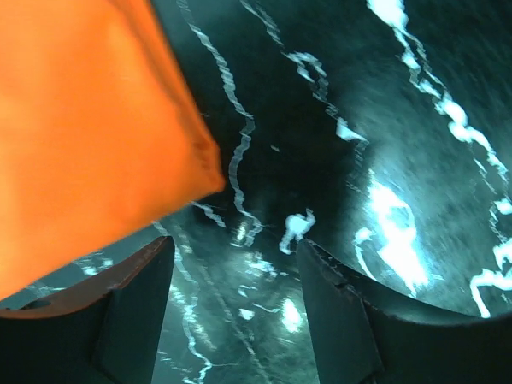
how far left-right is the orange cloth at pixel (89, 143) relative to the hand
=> Left 60 millimetres.
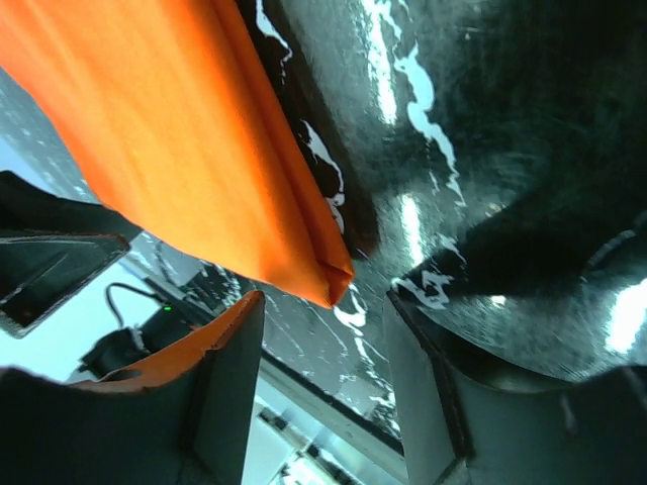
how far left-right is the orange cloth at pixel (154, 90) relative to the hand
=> Left 51 millimetres.
